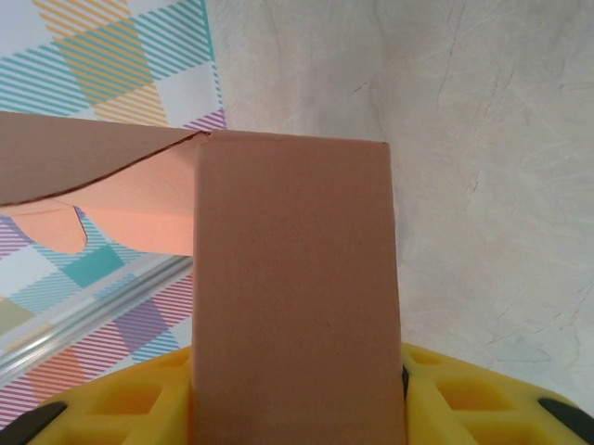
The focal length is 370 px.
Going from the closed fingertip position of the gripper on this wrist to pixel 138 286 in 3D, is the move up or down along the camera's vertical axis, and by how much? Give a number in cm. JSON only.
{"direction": "down", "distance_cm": 10.0}

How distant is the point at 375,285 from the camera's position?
74 millimetres

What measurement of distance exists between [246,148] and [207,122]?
0.559 metres

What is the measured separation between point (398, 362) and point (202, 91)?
21.73 inches

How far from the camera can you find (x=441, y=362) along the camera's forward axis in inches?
2.97

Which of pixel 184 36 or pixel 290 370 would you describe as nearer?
pixel 290 370

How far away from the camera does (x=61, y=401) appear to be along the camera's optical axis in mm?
63

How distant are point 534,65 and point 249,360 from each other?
191 mm

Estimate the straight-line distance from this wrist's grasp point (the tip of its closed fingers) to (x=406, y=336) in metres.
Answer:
0.381

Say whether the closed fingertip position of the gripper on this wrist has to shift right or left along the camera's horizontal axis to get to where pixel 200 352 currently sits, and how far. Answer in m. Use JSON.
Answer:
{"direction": "left", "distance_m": 0.019}

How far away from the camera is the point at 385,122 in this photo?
278 mm

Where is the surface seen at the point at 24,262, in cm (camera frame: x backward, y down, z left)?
(-57.3, 6.2, 42.6)

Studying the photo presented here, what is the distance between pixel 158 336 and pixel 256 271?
2.493 ft

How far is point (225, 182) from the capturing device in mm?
75

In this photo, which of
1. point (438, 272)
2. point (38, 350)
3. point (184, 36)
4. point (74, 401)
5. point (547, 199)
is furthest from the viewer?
point (38, 350)

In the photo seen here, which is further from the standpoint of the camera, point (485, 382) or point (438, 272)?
point (438, 272)

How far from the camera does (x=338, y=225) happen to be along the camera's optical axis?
7.5cm

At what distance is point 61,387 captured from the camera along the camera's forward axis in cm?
69.1

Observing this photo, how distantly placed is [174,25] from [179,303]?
0.545m

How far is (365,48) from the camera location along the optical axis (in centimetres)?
25.5

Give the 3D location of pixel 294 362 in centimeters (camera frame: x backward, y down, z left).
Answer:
(-7.1, 2.7, 0.0)

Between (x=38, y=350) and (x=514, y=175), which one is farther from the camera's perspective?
(x=38, y=350)

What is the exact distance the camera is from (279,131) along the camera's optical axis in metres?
0.434

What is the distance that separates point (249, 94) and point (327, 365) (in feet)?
1.415

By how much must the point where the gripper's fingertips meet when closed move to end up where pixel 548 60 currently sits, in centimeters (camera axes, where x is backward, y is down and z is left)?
(-7.4, -11.1, -11.7)

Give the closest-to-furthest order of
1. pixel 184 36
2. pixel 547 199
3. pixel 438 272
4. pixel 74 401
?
1. pixel 74 401
2. pixel 547 199
3. pixel 438 272
4. pixel 184 36

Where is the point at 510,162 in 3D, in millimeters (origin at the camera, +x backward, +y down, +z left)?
(-209, -35, -126)
